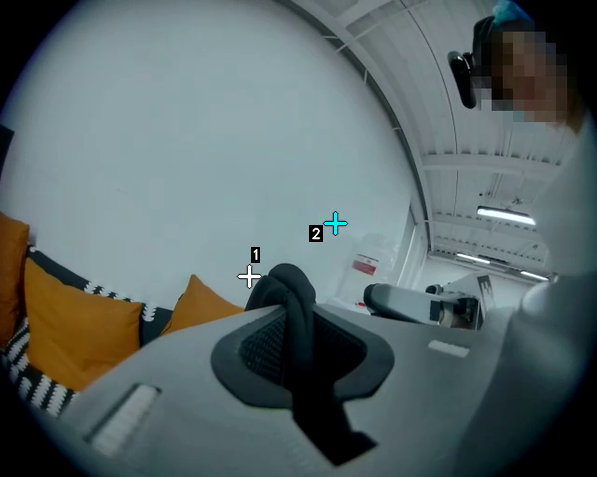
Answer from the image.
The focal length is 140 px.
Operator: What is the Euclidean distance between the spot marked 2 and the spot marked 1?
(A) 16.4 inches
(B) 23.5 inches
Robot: B
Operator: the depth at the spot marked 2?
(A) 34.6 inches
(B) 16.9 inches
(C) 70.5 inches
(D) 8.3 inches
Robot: A
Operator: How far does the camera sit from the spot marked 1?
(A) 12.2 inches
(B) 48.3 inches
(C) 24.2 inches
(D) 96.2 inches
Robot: C
